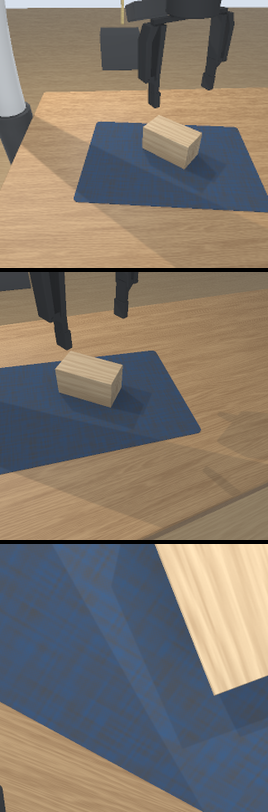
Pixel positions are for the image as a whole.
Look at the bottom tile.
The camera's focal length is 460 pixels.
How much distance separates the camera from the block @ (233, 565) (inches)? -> I'd estimate 7.6 in.
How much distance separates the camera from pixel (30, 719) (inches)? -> I'd estimate 11.2 in.
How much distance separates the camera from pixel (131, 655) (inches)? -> I'd estimate 10.6 in.
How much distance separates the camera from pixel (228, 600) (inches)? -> I'd estimate 7.8 in.
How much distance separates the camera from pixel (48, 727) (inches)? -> I'd estimate 11.3 in.
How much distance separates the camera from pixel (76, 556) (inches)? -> I'd estimate 9.8 in.
